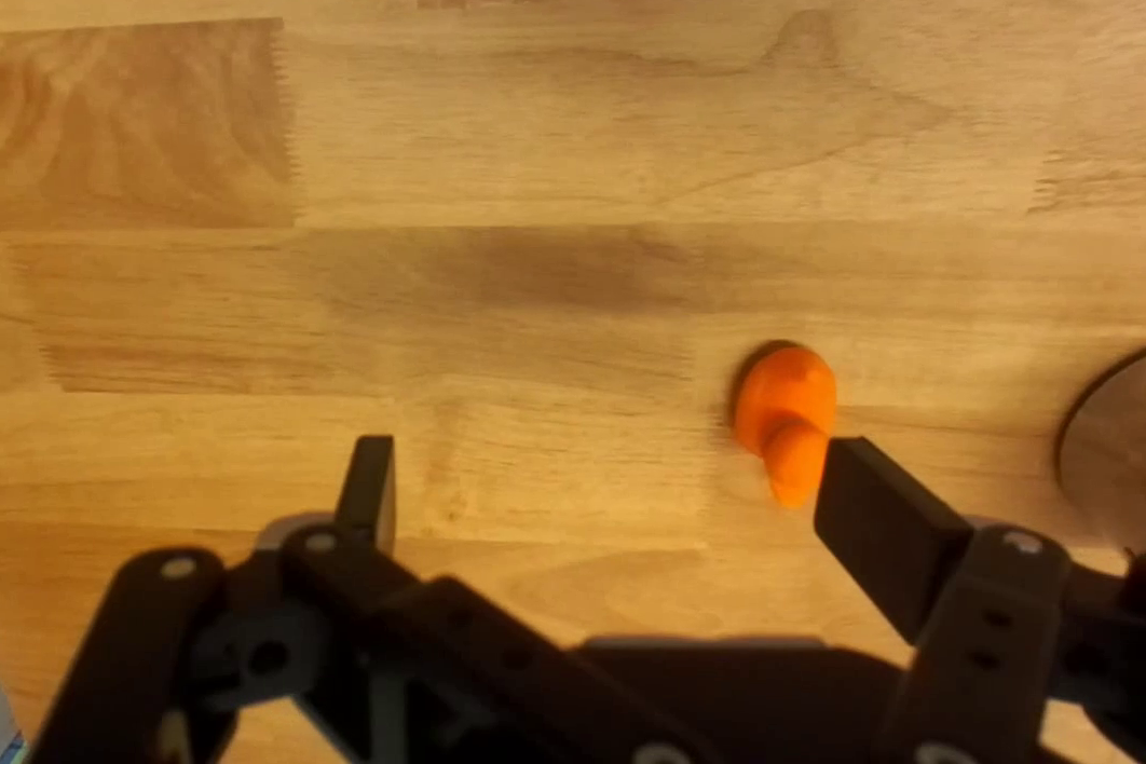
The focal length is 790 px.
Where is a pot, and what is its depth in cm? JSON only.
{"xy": [1113, 462], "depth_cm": 28.0}
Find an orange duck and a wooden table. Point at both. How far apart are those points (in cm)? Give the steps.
Orange duck: at (786, 407), depth ≈ 29.4 cm
Wooden table: at (142, 312), depth ≈ 34.5 cm
Gap in the image plane ≈ 26.2 cm
Depth gap = 34.5 - 29.4 = 5.1 cm
Distance = √(gap in the image plane² + depth gap²) = √(26.2² + 5.1²) = 26.7 cm
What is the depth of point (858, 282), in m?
0.30
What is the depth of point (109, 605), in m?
0.10
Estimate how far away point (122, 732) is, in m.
0.08
